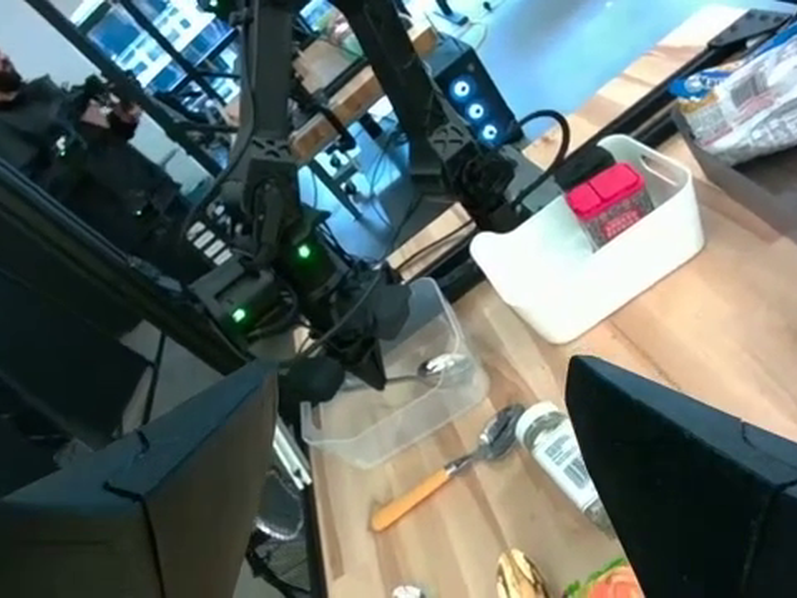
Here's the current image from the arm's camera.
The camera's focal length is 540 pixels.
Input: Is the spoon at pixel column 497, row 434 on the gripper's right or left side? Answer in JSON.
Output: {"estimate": "right"}
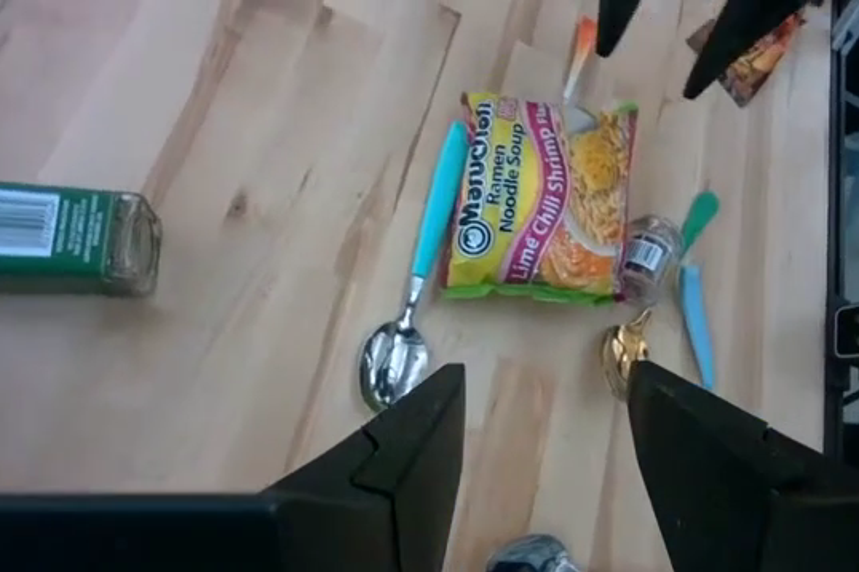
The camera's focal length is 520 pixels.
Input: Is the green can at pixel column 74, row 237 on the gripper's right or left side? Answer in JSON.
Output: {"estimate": "left"}
